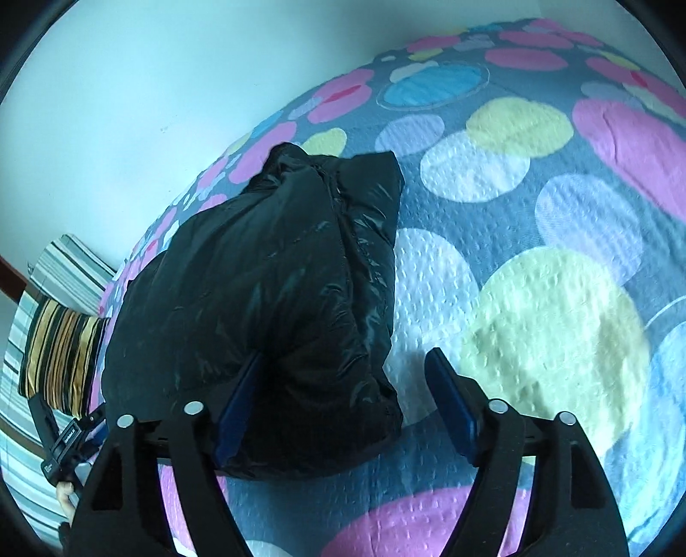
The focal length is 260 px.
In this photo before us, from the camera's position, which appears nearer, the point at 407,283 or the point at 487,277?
the point at 487,277

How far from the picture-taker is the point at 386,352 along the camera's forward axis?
0.406 ft

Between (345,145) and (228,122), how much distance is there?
492 millimetres

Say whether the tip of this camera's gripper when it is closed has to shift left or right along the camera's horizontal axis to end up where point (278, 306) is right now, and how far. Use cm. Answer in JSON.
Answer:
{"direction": "left", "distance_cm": 3.1}

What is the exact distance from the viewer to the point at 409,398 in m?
0.115

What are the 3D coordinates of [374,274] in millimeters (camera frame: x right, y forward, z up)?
(14, 133, 7)

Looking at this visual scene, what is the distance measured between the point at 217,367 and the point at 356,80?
0.505 metres

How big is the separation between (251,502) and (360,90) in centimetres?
51.7

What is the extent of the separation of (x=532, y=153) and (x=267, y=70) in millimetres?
608

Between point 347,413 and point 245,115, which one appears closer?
point 347,413

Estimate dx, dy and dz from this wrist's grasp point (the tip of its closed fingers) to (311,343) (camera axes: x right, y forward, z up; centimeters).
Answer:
(-1.6, -2.0, 1.3)

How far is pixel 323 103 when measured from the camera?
38.1 cm

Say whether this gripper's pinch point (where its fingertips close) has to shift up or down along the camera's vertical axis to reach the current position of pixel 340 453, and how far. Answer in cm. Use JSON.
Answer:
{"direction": "down", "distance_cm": 3.3}

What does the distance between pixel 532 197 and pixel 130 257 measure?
1.150 metres

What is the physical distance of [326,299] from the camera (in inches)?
4.43

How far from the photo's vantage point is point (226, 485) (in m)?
0.137

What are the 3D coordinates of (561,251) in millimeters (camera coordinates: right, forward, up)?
(110, 102, 19)

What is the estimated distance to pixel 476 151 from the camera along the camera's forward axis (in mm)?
162

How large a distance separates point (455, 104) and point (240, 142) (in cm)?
52.4

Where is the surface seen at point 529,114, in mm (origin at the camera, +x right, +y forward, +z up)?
(158, 150, 151)

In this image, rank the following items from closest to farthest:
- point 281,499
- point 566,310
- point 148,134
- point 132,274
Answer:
1. point 566,310
2. point 281,499
3. point 148,134
4. point 132,274

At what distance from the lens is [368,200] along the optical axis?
0.152 meters

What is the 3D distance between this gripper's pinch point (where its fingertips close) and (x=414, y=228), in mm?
90

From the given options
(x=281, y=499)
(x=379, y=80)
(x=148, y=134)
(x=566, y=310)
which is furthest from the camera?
(x=148, y=134)

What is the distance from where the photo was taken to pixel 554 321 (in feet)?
0.304

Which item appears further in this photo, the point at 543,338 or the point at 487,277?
the point at 487,277

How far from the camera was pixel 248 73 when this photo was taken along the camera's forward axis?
438mm
